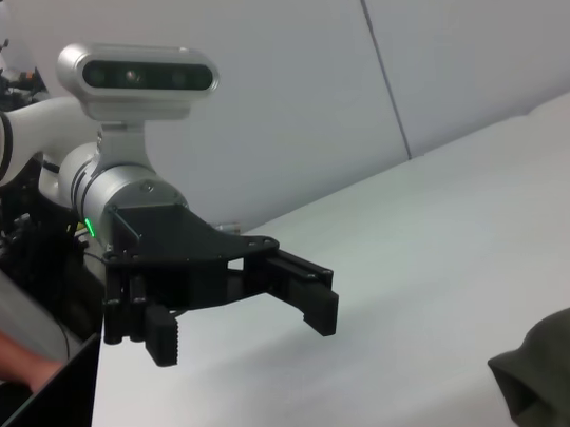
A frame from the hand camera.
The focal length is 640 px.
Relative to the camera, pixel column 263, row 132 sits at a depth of 82cm.
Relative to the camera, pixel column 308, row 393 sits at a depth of 45cm.
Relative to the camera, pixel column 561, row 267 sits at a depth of 48cm.
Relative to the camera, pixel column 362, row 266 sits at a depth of 61cm.
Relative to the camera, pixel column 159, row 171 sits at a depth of 81cm.
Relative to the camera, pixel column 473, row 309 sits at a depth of 47cm.
